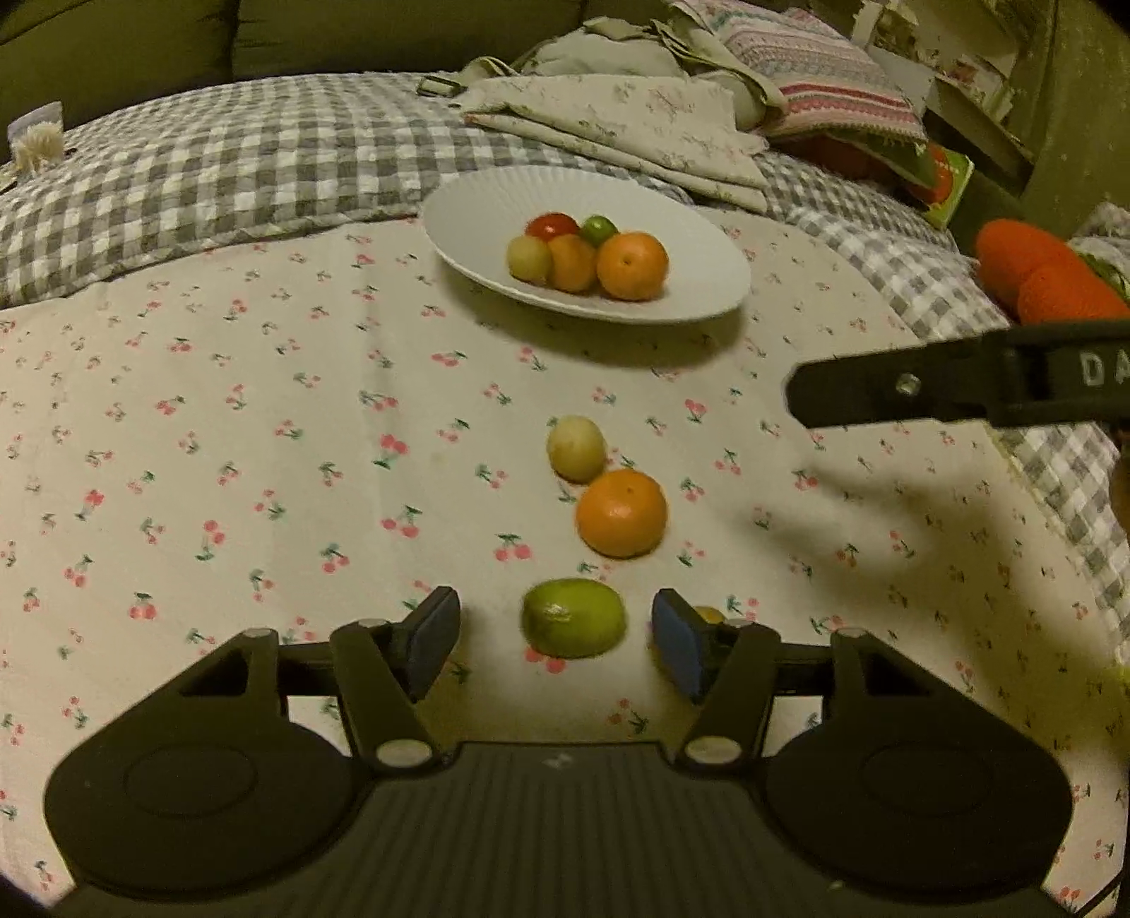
If the camera may only move in a straight line, which of the red tomato located at <566, 227> or the small yellow-green round fruit located at <574, 444> is the shorter trip to bump?
The small yellow-green round fruit

If someone said the small yellow-green round fruit located at <574, 444> is nearer the camera than the red tomato located at <566, 227>, would they be right or wrong?
Right

